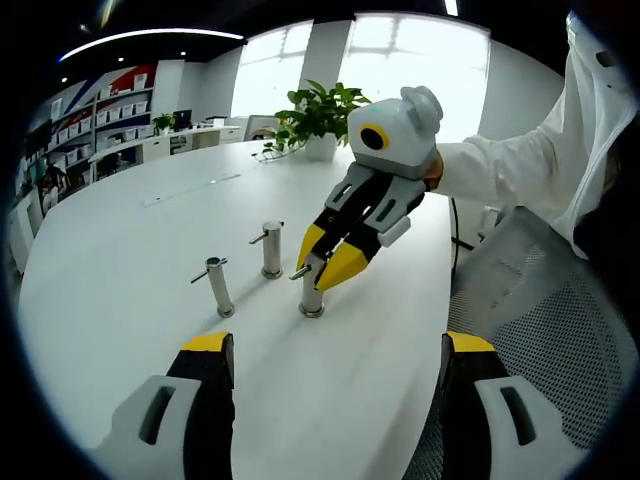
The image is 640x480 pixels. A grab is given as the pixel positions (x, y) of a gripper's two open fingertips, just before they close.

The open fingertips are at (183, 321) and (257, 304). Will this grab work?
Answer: No

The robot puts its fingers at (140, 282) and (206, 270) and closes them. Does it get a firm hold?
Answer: No

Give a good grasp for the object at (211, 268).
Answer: [[197, 307], [230, 273]]

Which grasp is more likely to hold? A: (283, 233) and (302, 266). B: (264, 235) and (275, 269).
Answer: B

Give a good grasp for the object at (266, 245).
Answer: [[237, 255], [297, 245]]

